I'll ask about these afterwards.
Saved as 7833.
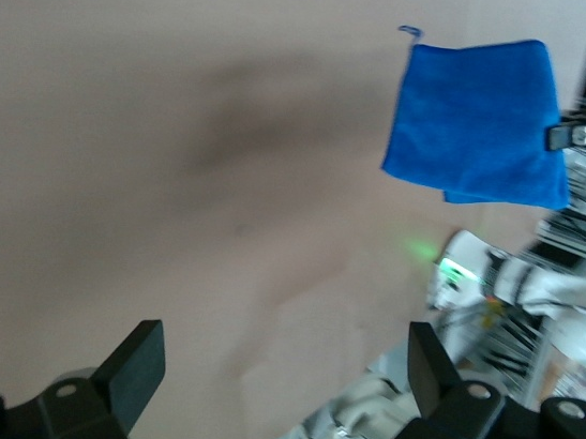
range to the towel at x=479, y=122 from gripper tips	0.268 m
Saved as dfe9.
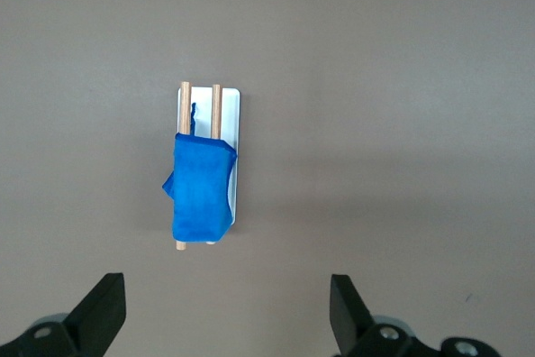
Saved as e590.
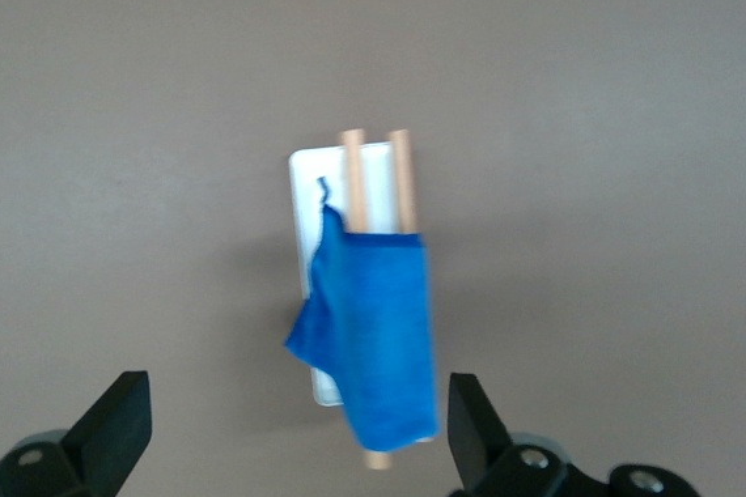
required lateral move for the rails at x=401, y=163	right
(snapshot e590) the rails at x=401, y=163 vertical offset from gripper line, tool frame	up by 0.080 m
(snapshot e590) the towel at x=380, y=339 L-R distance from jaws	right by 0.045 m
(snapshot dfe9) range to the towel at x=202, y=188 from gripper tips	0.348 m
